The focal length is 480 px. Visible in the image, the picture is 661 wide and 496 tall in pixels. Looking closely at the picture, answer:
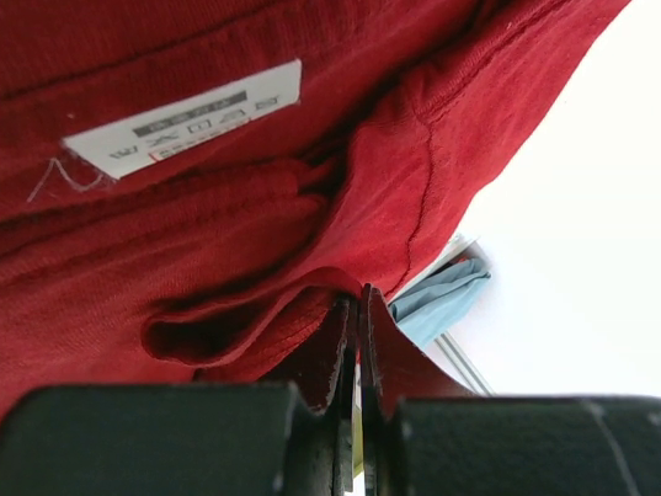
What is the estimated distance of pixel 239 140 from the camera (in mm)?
83

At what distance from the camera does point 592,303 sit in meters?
0.657

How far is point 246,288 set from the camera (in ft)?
0.414

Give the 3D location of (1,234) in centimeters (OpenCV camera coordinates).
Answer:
(-4.4, -0.2, 6.6)

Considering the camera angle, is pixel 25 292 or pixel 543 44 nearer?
pixel 25 292

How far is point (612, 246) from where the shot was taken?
0.579m

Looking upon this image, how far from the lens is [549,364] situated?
816 millimetres

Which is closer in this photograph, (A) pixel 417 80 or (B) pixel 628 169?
(A) pixel 417 80

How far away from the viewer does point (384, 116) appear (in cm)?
10.2

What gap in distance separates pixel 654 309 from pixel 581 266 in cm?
10.2

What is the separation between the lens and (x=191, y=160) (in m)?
0.074

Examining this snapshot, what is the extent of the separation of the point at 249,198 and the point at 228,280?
0.117ft

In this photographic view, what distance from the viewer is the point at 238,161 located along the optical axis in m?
0.087

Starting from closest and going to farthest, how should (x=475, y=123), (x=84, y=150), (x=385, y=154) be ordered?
(x=84, y=150) < (x=385, y=154) < (x=475, y=123)

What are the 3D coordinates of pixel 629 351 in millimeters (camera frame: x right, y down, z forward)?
(415, 144, 643)

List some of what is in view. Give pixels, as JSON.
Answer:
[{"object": "white label", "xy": [182, 120]}]

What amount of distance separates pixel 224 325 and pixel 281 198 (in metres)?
0.053
